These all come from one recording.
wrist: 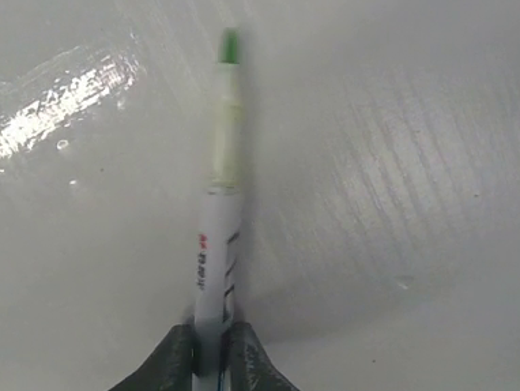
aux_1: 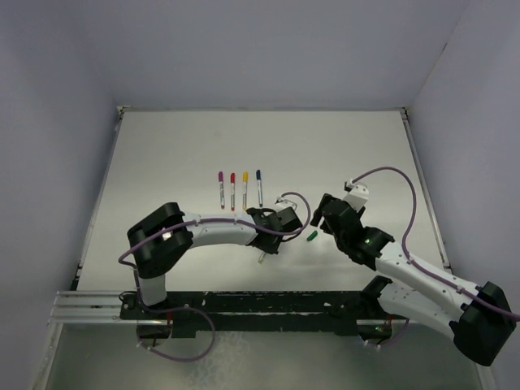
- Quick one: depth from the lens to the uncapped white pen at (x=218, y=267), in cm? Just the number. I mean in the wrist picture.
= 13.1
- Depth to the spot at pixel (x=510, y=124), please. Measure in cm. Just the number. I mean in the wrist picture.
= 12.6
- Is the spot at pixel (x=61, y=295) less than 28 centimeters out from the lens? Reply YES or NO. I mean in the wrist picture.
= YES.
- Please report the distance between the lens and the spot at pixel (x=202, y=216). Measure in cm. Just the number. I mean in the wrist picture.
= 13.0
